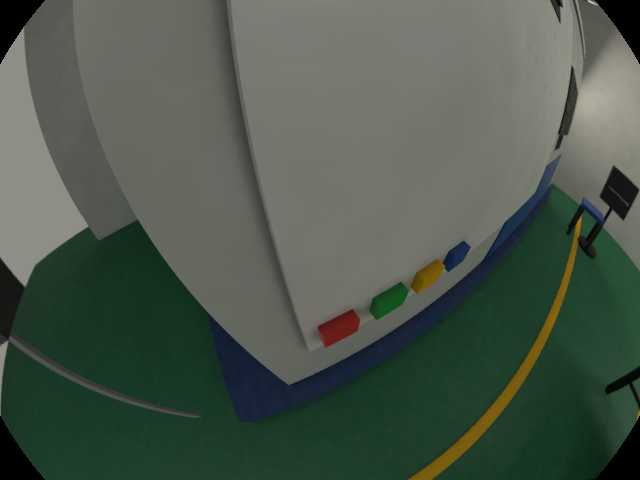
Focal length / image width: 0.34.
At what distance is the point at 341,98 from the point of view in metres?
0.156

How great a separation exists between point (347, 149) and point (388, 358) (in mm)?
1038

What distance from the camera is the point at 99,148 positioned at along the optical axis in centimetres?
126.5

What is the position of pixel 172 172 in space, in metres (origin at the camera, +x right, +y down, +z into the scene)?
(-0.122, -0.056, 0.147)

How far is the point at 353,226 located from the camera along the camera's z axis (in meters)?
0.265

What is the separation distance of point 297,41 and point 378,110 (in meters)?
0.099

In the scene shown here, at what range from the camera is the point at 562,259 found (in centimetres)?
117.5

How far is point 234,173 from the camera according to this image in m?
0.177

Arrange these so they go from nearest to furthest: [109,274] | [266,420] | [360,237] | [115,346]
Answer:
[360,237] → [266,420] → [115,346] → [109,274]

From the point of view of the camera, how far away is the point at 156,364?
881 millimetres

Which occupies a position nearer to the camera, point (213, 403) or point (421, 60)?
point (421, 60)

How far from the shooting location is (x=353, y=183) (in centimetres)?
22.2

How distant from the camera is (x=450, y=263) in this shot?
0.522 m

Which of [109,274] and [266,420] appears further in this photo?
[109,274]

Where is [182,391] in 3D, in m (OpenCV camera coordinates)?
(-0.716, 0.789, 0.795)

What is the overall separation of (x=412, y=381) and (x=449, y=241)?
76.3 centimetres

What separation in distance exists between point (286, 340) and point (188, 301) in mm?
1112

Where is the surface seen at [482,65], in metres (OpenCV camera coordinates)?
(0.234, -0.251, 0.182)

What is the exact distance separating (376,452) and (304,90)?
114.6 cm

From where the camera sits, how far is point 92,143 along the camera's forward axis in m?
1.184

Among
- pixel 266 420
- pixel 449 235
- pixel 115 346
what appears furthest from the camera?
pixel 115 346

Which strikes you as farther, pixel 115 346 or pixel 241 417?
pixel 115 346

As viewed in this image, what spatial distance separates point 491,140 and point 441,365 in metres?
1.027
